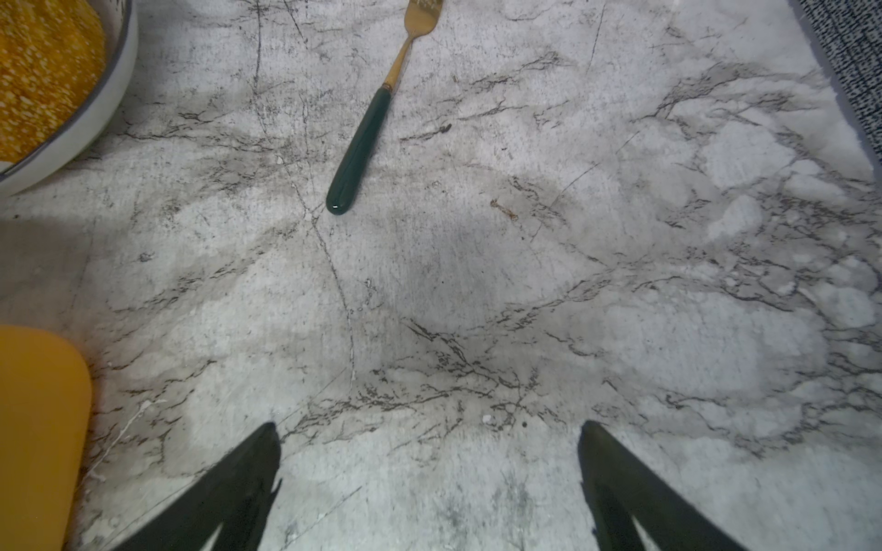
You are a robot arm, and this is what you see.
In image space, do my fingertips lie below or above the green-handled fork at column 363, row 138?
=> below
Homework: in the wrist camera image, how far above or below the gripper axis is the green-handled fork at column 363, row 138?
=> up 6.9 centimeters
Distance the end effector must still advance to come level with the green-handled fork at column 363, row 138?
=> 14.3 centimeters
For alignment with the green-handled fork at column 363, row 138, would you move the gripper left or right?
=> left
